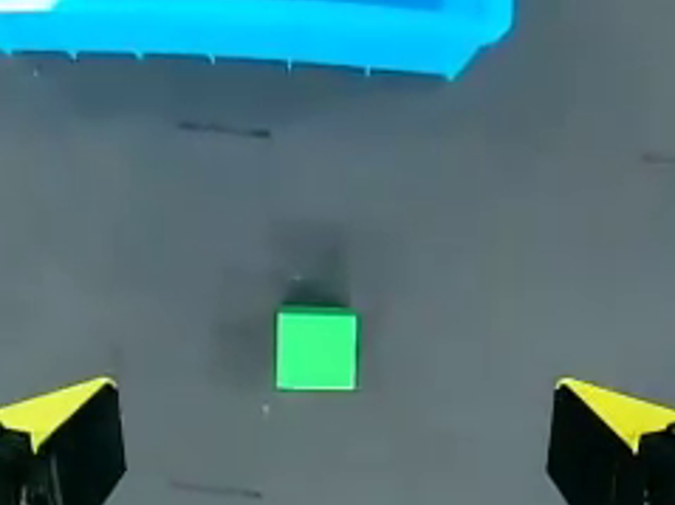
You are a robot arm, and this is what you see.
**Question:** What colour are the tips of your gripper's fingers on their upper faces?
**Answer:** The upper faces of the fingertips are yellow.

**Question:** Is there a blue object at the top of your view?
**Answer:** Yes, a bright blue object is partly visible at the top.

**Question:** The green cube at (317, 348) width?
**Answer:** About 0.030 metres

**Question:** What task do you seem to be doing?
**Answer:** I seem to be lining up my open gripper to pick up a small block.

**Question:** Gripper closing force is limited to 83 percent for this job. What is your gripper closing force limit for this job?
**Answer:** My gripper closing force is limited to 83 percent.

